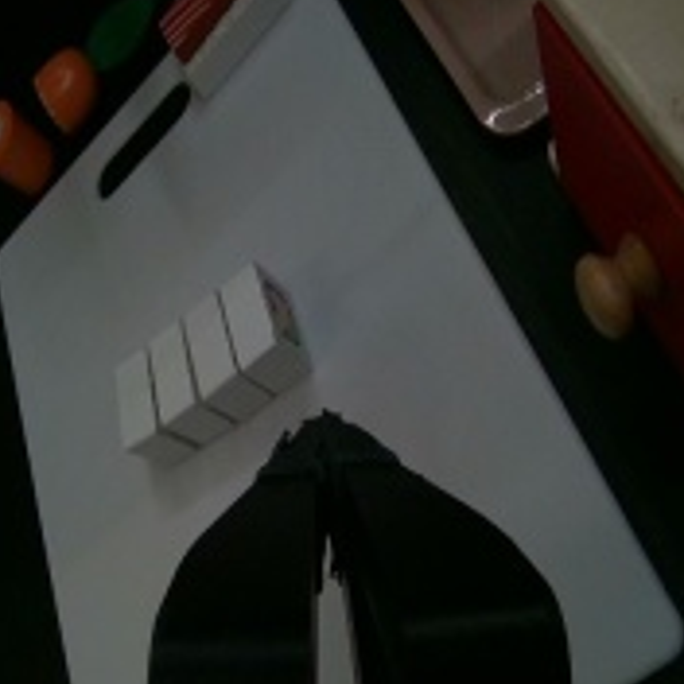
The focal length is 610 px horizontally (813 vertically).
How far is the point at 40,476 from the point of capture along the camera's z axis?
37.0cm

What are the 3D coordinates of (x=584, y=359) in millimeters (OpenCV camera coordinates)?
(99, 6, 258)

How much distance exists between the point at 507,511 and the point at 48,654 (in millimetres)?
264

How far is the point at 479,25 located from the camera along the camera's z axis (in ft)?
1.04

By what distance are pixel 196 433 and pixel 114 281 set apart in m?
0.12

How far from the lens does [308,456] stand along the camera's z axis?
0.12 m

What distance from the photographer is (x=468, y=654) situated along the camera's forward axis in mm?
71

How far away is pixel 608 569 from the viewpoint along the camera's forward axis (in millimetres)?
234

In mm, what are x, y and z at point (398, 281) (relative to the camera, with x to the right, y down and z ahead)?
(27, -22, 301)

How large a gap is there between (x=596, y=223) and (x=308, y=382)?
0.455ft

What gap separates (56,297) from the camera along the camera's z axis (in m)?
0.40

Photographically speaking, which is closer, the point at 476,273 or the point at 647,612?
the point at 647,612

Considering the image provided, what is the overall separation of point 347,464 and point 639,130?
117 mm

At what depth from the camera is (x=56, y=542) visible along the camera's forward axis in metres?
0.35

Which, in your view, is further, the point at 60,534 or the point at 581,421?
the point at 60,534

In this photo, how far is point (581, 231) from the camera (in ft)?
0.89

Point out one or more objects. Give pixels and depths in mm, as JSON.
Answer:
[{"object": "white sushi roll", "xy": [211, 371], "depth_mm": 287}, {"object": "pale cutting board", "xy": [417, 231], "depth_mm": 303}]
